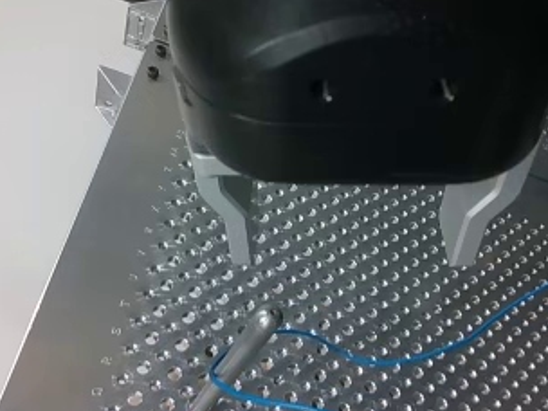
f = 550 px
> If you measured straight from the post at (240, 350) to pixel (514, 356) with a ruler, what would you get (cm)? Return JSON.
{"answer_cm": 30.4}
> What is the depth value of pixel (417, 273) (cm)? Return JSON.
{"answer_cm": 46.7}
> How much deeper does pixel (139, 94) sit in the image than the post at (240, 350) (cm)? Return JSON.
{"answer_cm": 22.8}
